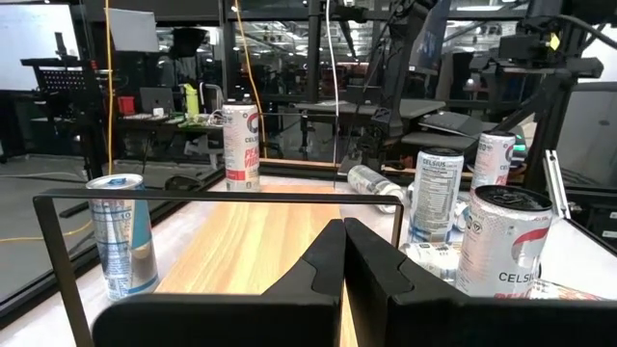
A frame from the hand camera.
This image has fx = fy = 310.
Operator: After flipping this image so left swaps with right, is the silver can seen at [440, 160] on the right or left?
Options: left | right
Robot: left
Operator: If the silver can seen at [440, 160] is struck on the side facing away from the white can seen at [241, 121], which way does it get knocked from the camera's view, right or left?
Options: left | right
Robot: left
